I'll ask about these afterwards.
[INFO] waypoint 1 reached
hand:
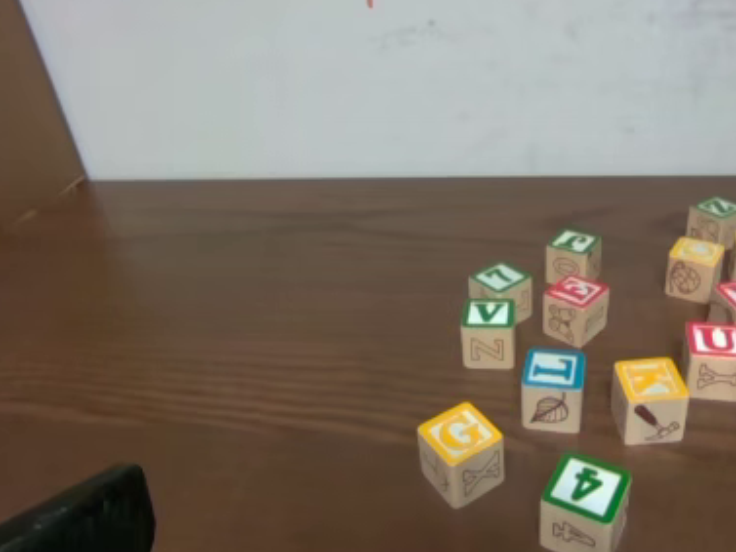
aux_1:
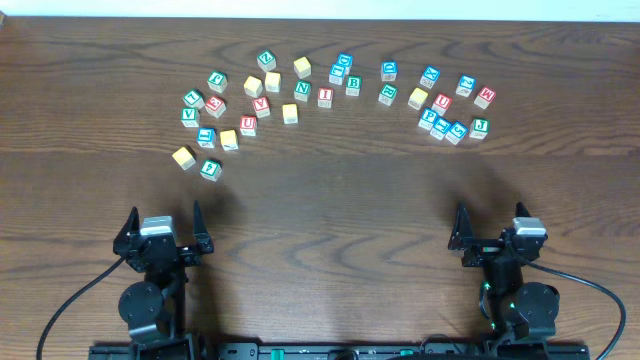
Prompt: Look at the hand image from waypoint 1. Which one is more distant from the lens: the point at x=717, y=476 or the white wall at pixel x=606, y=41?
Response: the white wall at pixel x=606, y=41

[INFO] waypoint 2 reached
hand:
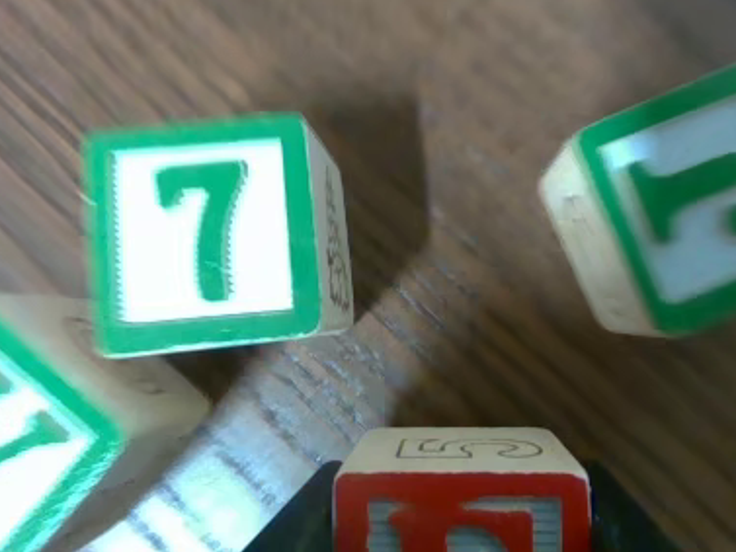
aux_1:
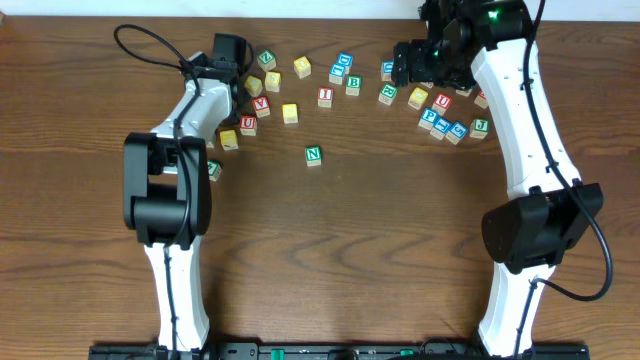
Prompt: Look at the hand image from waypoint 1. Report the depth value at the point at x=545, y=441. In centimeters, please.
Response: 31.3 centimetres

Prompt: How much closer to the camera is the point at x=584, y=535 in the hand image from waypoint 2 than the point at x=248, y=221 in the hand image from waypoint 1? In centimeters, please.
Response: 52.4 centimetres

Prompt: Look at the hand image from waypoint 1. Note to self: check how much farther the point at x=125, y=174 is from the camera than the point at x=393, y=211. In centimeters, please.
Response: 15.9 centimetres

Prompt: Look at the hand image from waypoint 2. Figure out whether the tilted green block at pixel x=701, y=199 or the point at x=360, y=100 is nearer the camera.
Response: the tilted green block at pixel x=701, y=199

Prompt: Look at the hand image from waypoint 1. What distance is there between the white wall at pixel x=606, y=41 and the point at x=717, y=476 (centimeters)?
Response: 38.9 centimetres

